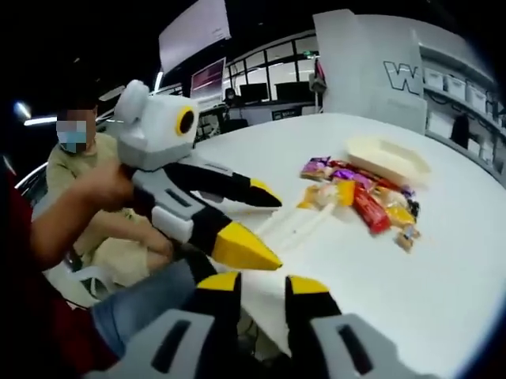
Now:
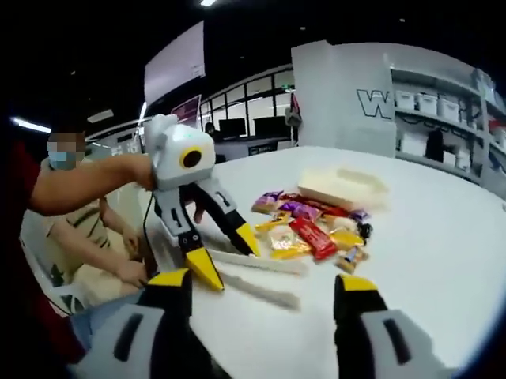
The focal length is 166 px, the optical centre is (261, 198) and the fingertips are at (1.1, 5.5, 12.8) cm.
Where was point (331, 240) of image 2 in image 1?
[386, 214]
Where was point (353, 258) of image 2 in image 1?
[411, 236]
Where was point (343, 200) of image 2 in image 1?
[395, 174]
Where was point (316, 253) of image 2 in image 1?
[372, 226]
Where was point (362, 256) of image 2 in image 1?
[417, 234]
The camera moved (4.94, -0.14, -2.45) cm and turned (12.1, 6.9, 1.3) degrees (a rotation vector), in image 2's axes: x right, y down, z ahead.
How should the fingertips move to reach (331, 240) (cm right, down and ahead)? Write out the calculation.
Same point in image 1: (386, 214)
Lens distortion: too large to triangulate
Depth ≈ 18.9 cm
Right of the camera ≈ 8.7 cm
Down from the camera ≈ 5.2 cm
Offset = (right, down, depth) - fingertips = (8.7, 5.2, 18.9) - (1.1, 5.5, 12.8) = (7.6, -0.3, 6.1) cm
Is that point where the fingertips would close? no
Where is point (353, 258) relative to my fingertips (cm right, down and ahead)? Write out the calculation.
Same point in image 1: (411, 236)
Lens distortion: too large to triangulate
Depth ≈ 15.9 cm
Right of the camera ≈ 10.5 cm
Down from the camera ≈ 6.8 cm
Offset = (right, down, depth) - fingertips = (10.5, 6.8, 15.9) - (1.1, 5.5, 12.8) = (9.4, 1.3, 3.1) cm
Is that point where the fingertips would close? no
